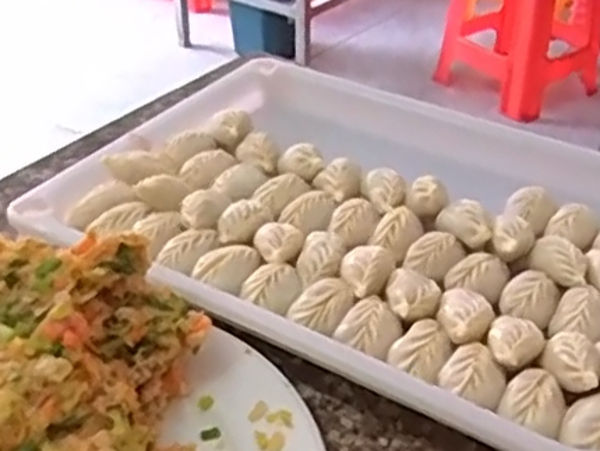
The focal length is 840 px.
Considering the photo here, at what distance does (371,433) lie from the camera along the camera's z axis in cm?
41.9

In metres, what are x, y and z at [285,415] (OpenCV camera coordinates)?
(-0.007, 0.089, 0.396)

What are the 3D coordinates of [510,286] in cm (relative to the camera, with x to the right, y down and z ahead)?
(11.3, 3.3, 44.7)

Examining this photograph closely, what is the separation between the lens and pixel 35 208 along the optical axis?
0.503m

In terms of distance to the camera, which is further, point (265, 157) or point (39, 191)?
point (265, 157)

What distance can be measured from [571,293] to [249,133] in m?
0.244

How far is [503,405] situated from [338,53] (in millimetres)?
1980

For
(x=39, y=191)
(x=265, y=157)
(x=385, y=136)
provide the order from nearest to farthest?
1. (x=39, y=191)
2. (x=265, y=157)
3. (x=385, y=136)

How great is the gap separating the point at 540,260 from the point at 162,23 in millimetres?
2344

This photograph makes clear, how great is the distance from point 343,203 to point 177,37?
2.168 metres

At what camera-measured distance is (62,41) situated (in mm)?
2754

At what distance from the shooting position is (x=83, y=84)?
2502mm

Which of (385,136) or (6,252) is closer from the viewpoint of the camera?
(6,252)

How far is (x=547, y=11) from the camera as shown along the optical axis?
6.983 feet

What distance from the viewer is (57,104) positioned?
243.7 cm

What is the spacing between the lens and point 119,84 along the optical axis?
246.8 cm

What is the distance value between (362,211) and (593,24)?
81.64 inches

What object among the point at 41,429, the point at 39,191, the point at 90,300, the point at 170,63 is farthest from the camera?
the point at 170,63

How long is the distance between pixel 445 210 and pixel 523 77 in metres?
1.816

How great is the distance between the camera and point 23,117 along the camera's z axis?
2422mm

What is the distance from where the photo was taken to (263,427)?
396mm

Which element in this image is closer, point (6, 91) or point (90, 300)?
point (90, 300)

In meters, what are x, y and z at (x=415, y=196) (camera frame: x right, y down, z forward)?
(0.070, -0.018, 0.507)
